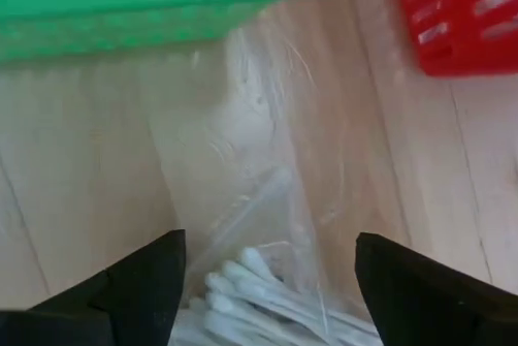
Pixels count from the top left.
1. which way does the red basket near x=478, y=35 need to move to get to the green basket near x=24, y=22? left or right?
left
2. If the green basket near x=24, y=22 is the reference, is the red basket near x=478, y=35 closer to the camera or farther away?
farther
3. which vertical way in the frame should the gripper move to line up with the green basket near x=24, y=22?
up
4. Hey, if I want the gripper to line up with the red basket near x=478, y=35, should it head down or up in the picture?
up
